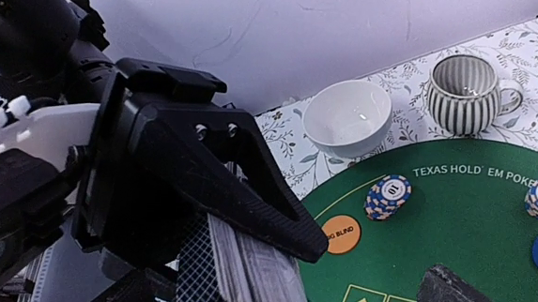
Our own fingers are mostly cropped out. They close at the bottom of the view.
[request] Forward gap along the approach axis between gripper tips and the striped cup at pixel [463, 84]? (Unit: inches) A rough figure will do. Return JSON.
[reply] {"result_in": 12}
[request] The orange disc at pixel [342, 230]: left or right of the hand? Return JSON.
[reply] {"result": "right"}
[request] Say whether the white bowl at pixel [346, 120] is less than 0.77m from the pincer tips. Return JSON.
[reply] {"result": true}
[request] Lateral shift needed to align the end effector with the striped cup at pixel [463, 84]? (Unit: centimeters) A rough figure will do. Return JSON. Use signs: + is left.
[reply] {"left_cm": -25}
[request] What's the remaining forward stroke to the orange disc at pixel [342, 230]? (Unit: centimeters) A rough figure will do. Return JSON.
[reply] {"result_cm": 21}
